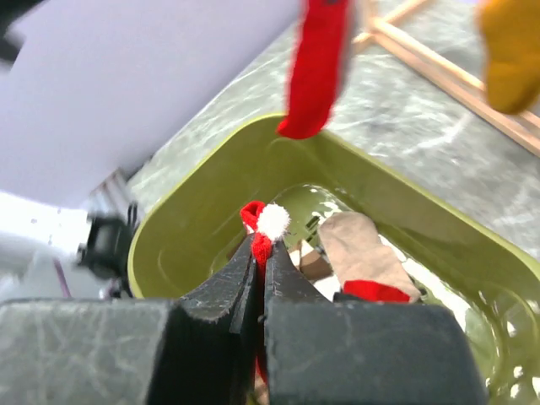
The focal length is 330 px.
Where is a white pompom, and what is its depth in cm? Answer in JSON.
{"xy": [274, 219], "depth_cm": 13.1}
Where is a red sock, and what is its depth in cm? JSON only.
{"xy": [368, 290], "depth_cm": 35.3}
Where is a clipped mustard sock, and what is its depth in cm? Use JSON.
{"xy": [509, 23], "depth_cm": 30.0}
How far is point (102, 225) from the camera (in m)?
0.47
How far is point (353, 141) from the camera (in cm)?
54.3
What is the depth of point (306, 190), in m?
0.51
